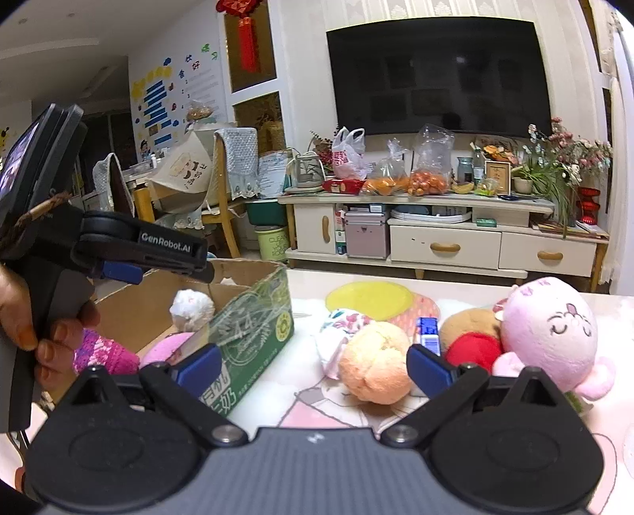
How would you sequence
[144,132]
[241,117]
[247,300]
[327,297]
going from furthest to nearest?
[144,132] → [241,117] → [327,297] → [247,300]

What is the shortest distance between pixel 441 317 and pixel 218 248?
193.1 cm

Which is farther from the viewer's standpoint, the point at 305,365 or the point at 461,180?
the point at 461,180

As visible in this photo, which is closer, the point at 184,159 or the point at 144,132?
the point at 184,159

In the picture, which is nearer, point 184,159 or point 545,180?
point 545,180

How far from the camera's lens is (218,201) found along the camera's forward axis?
1.514 meters

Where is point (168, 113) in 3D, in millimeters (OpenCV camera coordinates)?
(-1228, -1342, 1929)

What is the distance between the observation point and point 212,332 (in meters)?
0.233

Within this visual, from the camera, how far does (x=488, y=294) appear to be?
1.338ft

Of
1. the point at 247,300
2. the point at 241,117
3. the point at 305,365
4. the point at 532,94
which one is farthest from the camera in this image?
the point at 241,117

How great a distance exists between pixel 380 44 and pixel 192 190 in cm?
126.3

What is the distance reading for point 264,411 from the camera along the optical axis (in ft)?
0.868

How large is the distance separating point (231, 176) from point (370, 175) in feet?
2.351

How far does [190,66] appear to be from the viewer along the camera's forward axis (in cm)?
166.6

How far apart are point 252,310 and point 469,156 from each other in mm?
1413

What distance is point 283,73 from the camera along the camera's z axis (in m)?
1.451

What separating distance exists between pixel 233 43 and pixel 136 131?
1.377m

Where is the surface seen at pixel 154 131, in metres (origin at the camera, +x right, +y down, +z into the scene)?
(-1.435, -1.270, 2.070)

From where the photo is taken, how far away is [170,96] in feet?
6.084

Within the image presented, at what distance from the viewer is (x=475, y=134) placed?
3.883ft

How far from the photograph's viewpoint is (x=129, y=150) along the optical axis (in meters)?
2.382

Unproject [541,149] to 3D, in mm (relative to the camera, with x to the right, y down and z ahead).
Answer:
(1084, -607, 1008)

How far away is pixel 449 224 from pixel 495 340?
109.1 centimetres
